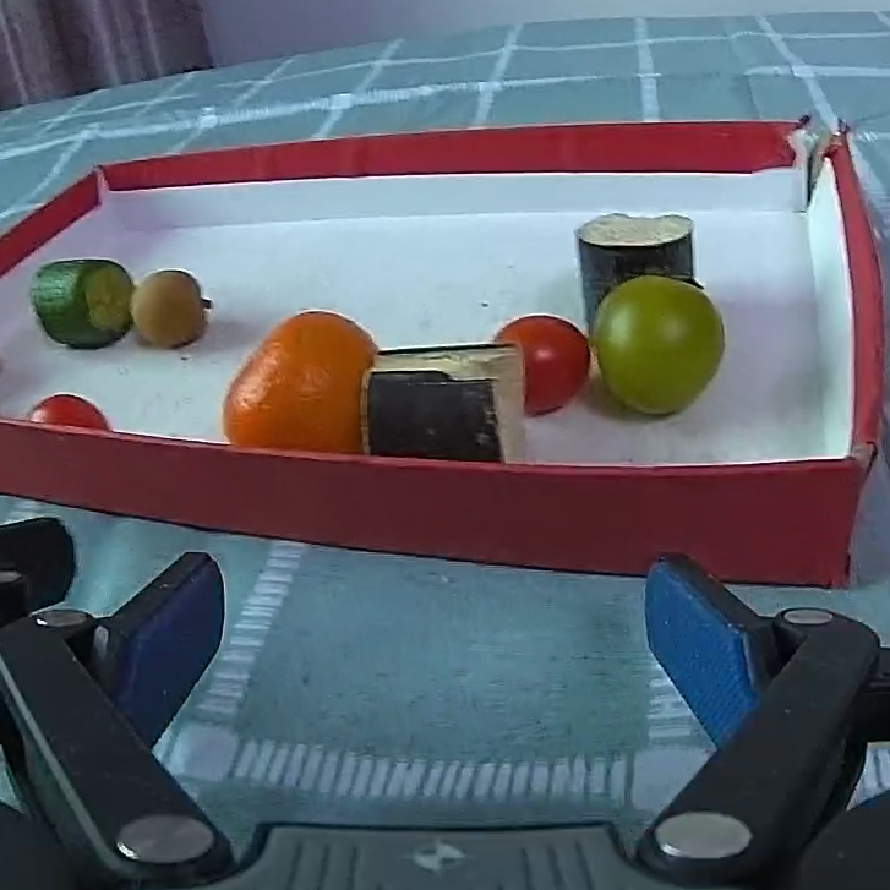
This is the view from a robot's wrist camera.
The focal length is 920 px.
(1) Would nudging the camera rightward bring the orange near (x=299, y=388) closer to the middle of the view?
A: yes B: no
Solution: B
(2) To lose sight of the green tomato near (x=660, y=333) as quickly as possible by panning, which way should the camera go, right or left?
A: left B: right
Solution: A
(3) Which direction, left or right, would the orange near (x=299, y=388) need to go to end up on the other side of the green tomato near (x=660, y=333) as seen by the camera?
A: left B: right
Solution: B
